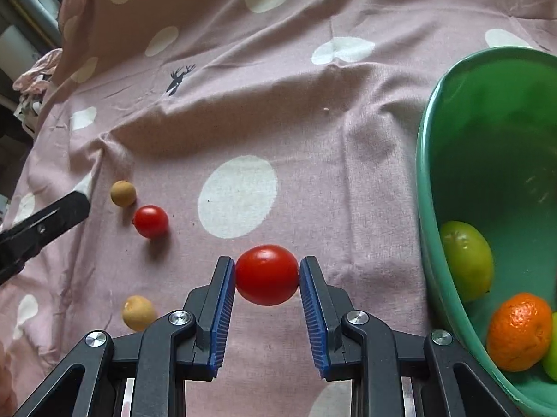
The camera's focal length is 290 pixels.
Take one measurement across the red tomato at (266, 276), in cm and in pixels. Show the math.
Physical size: about 2.8 cm
Endpoints: (266, 244), (266, 306)
Size in pixels = 306 - 244 = 62 px
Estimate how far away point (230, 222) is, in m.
0.21
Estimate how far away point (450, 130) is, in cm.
14.4
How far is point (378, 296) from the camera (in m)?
0.13
